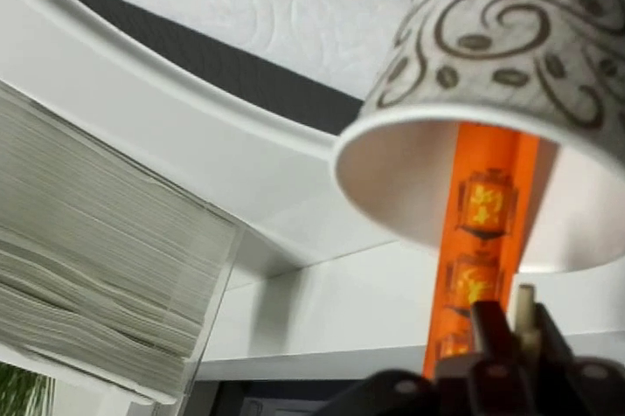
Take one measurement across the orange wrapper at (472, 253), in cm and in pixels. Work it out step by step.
Real span: about 2.6 cm
Edge pixels: (440, 249), (519, 260)
Apparent span = sqrt((519 - 440)^2 + (260 - 249)^2) = 80 px
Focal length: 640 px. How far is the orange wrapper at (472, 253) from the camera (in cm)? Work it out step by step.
Distance = focal length * real span / apparent span = 640 * 2.6 / 80 = 20.8 cm
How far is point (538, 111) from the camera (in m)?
0.144
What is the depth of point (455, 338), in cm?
21.3
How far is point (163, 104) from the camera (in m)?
0.442
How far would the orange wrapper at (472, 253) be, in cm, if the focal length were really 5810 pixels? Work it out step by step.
Distance = focal length * real span / apparent span = 5810 * 2.6 / 80 = 188.8 cm
